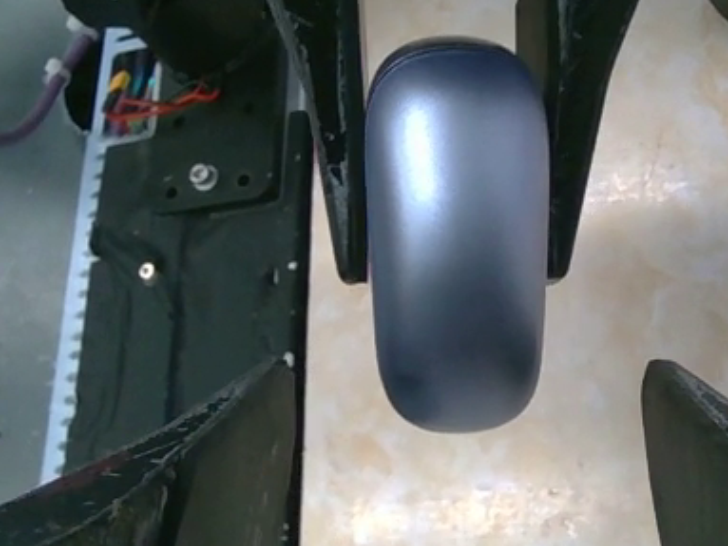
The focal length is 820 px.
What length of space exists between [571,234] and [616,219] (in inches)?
8.30

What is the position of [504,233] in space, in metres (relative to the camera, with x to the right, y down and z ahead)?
(0.019, -0.005, 0.111)

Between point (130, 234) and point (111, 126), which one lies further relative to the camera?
point (111, 126)

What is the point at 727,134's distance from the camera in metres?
0.328

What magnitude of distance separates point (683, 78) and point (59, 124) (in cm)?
33.5

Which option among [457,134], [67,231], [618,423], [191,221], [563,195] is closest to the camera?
[457,134]

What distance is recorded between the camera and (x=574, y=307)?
0.333 m

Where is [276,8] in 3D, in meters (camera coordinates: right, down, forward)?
(-0.012, -0.038, 0.121)

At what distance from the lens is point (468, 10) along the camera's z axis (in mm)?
401

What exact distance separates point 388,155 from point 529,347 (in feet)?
0.113

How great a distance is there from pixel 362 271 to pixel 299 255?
25.6cm

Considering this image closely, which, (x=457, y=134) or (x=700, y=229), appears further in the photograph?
(x=700, y=229)

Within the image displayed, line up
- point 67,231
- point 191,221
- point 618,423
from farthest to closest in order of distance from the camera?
point 67,231 > point 191,221 > point 618,423

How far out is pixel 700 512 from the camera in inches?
4.16

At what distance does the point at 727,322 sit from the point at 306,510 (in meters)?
0.190

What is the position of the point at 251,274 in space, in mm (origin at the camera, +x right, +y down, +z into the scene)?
(-51, 1, 401)

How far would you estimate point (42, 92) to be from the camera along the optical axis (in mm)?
471

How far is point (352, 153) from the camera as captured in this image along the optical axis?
5.13 inches

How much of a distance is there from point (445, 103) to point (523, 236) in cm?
2.1

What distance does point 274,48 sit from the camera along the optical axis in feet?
1.405

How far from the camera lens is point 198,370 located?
0.396m

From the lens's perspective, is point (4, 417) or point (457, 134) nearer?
point (457, 134)

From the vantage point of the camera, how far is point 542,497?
0.315 m
